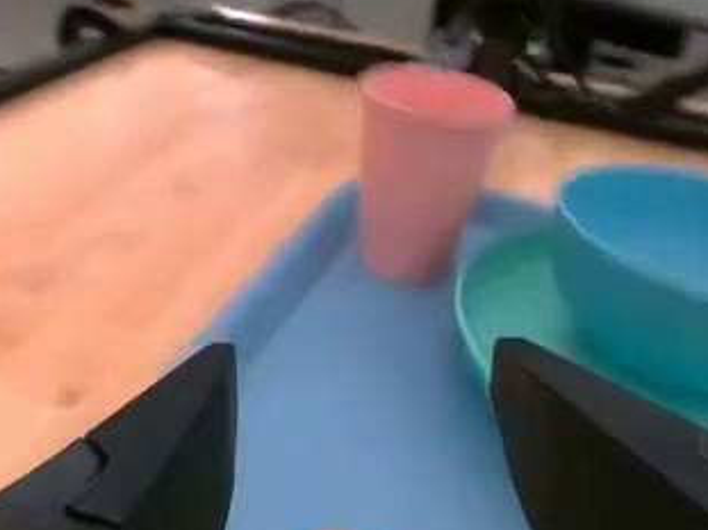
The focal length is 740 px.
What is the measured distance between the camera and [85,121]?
1.980 feet

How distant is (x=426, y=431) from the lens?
0.354 metres

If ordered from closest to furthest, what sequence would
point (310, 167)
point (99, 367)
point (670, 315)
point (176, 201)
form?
point (670, 315) < point (99, 367) < point (176, 201) < point (310, 167)

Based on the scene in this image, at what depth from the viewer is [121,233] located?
0.460 meters

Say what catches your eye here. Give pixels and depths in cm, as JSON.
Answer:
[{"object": "cup", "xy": [429, 171], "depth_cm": 39.8}]

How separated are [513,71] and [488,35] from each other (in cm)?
4.7

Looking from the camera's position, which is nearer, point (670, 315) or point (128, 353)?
point (670, 315)

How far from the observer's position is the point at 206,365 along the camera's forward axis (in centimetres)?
9.7

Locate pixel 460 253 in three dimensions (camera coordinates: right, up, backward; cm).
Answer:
(7.0, 0.8, -50.0)

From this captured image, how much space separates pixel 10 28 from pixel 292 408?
12.461 ft

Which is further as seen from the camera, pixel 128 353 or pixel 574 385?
pixel 128 353

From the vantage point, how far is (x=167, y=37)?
2.711ft

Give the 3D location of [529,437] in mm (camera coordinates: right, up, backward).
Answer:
(22, -22, -96)

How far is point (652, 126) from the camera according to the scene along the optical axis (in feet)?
2.432

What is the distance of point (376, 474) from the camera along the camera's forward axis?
0.325 meters

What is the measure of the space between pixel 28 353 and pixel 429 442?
0.650 feet

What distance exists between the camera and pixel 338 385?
370 mm
